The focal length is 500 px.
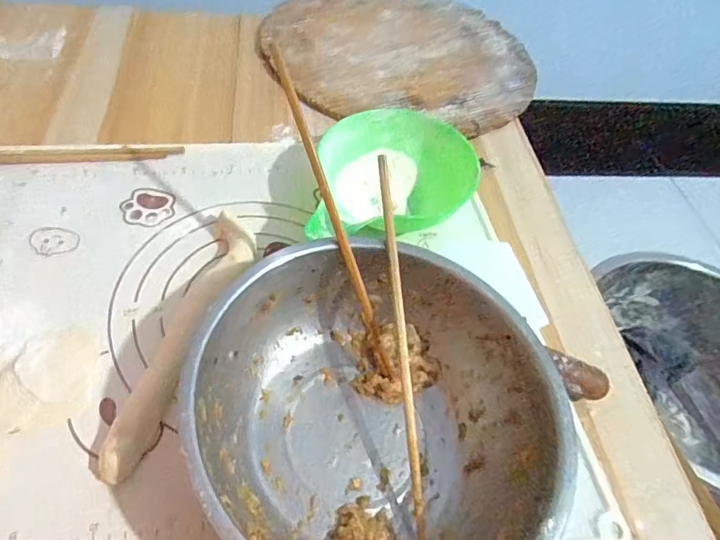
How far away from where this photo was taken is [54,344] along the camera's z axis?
0.361 metres

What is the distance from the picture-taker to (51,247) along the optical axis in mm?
411

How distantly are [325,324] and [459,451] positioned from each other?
5.27 inches

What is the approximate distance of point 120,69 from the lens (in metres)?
0.565

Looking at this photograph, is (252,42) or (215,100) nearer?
(215,100)

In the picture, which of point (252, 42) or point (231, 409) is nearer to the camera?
point (231, 409)

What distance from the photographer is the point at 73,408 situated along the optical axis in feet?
1.109

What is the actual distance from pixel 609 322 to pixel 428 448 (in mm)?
207

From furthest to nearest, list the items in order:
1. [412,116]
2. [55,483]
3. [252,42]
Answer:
[252,42], [412,116], [55,483]

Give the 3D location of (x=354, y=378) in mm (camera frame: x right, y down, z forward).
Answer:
(-5, 84, 395)

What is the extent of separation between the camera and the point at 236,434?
0.341 metres

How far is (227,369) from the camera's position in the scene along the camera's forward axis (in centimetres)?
34.8

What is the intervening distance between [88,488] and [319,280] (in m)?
0.211

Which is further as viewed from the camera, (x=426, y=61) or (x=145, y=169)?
(x=426, y=61)

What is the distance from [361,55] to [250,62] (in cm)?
14.4

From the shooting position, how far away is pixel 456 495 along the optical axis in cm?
35.2

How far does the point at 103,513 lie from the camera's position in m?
0.309

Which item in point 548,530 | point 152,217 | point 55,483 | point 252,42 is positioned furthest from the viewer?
point 252,42

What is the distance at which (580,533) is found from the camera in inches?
14.37

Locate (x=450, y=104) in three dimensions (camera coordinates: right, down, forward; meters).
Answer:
(0.107, -0.201, 0.621)

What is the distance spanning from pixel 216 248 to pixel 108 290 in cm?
9.7

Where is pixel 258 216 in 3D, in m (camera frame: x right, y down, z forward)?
(-0.098, -0.051, 0.473)

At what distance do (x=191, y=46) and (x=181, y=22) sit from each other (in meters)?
0.064
